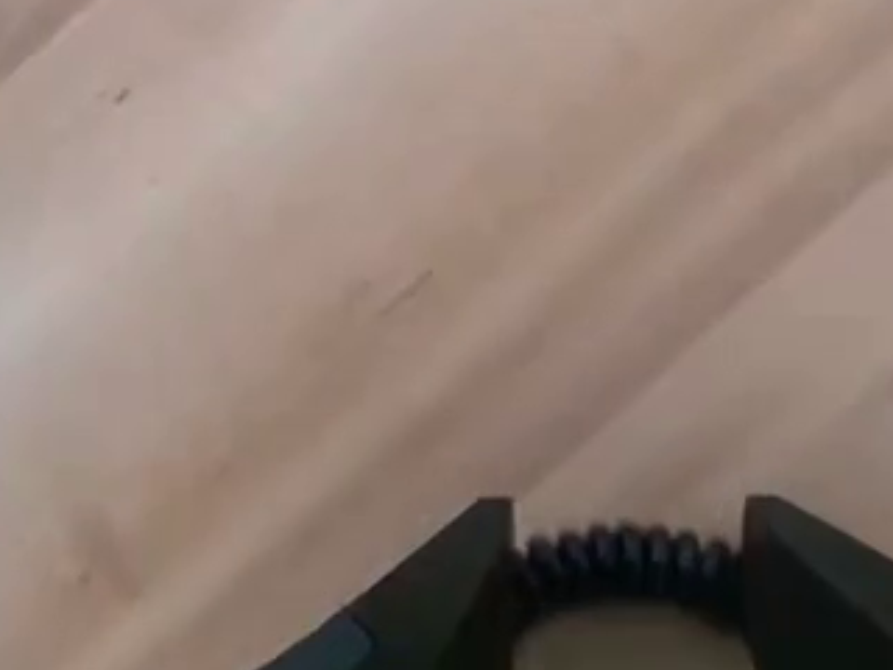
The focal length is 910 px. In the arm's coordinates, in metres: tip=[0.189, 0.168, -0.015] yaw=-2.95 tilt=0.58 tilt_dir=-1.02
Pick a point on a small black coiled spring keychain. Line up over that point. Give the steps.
Small black coiled spring keychain: at (623, 565)
Where the gripper would land: (635, 547)
Error right in the picture ≈ 0.000 m
Error up in the picture ≈ -0.002 m
Picture right, in the arm's axes = (cos(yaw), sin(yaw)) = (cos(-2.95), sin(-2.95)) = (-0.982, -0.190)
Picture up, in the arm's axes = (-sin(yaw), cos(yaw)) = (0.190, -0.982)
Move = error right × picture right + error up × picture up = 0.000 × (-0.982, -0.190) + (-0.002) × (0.190, -0.982) = (0.000, 0.002) m
Goal = tip + move = (0.189, 0.168) + (0.000, 0.002) = (0.189, 0.170) m
Distance to move = √(0.000² + 0.002²) = 0.002 m
Lined up already (within 0.02 m)? 0.002 < 0.02, so yes
